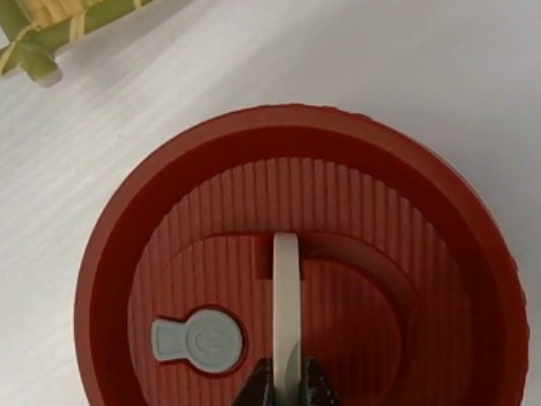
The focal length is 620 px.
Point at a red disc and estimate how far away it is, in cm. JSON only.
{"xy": [409, 290], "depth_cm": 14.7}
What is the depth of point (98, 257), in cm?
15.4
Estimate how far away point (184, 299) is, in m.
0.156
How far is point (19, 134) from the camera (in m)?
0.225
